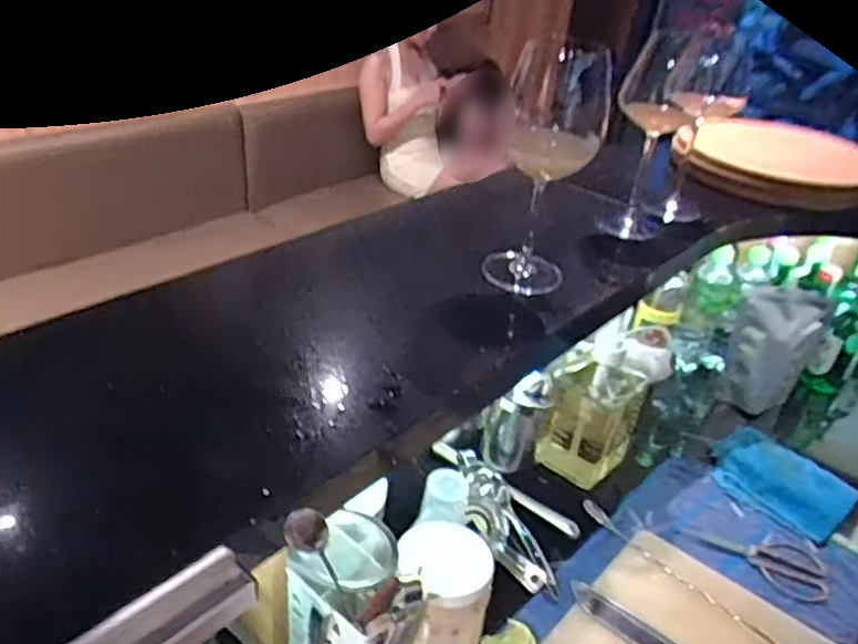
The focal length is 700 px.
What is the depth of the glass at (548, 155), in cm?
69.0
